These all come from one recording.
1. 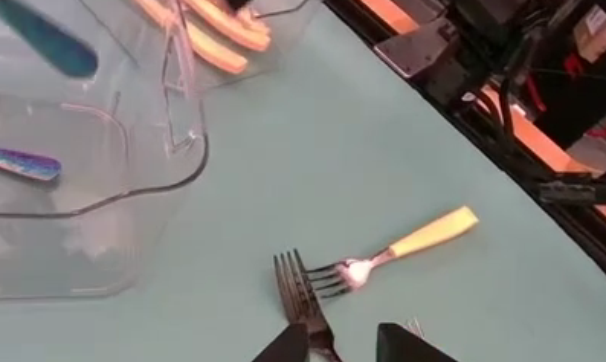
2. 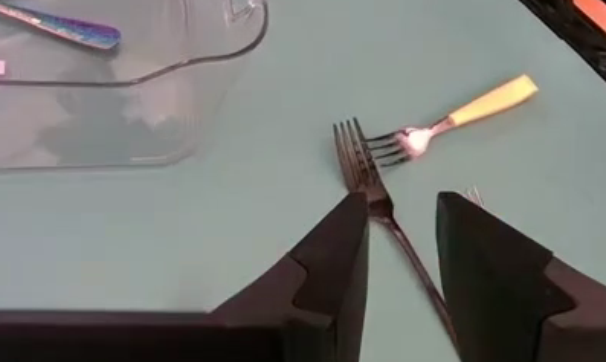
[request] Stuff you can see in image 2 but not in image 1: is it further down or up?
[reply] down
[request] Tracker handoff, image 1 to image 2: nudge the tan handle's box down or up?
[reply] up
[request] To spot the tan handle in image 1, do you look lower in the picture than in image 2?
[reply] yes
